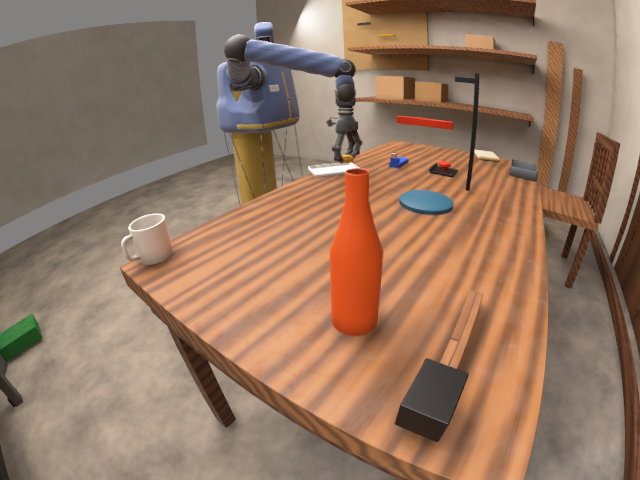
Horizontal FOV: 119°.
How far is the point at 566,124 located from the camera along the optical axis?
244.1 cm

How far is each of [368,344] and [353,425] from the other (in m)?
0.147

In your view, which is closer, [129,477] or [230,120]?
[129,477]

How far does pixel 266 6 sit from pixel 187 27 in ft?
8.903

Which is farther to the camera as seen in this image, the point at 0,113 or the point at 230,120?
the point at 0,113

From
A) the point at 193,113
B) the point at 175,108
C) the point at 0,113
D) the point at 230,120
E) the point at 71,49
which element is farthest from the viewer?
the point at 193,113

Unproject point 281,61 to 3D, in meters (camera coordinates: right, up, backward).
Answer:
(-0.144, 0.665, -1.014)

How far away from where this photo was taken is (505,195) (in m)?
1.022

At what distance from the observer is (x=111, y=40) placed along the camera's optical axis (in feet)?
13.396

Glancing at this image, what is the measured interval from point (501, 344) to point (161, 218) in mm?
809

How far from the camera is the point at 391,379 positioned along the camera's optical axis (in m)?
0.405

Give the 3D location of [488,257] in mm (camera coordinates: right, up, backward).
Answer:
(404, -42, -665)

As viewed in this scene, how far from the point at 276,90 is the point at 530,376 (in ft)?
5.964

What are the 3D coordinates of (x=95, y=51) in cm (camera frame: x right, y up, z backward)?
(-418.5, 351.4, -391.8)

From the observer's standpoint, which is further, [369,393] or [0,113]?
[0,113]

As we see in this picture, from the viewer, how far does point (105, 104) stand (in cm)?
450.4

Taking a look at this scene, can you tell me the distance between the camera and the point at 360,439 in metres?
0.325

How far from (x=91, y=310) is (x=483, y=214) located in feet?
7.508

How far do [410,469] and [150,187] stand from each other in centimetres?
468.3

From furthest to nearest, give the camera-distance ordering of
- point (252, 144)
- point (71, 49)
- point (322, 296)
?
point (71, 49)
point (252, 144)
point (322, 296)

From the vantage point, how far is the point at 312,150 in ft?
15.273

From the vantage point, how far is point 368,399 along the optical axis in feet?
1.240

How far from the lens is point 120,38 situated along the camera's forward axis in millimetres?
4214
